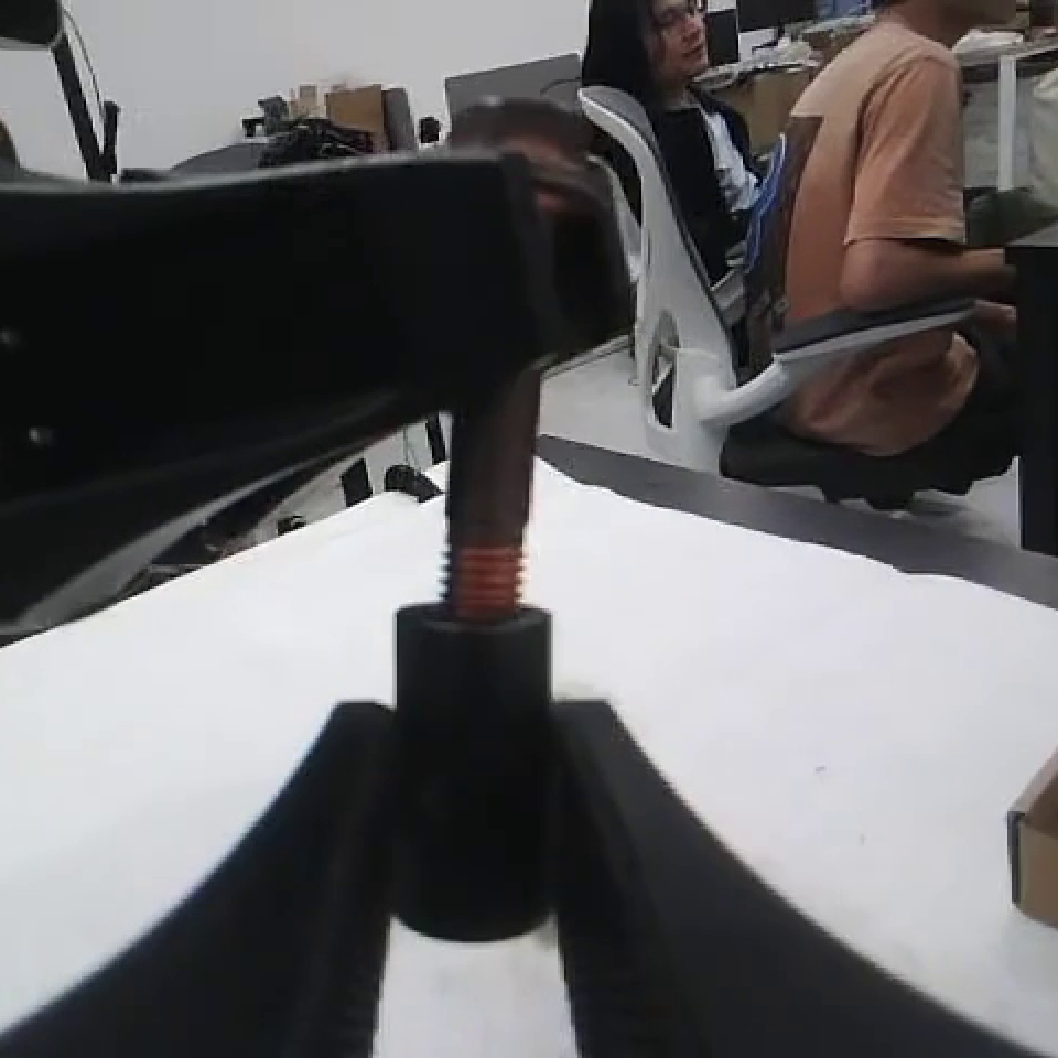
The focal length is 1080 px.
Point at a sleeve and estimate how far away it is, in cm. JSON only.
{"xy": [907, 192], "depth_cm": 137.8}
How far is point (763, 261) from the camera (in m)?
1.58
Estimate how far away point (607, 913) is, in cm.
8.6
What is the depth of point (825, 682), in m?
0.52
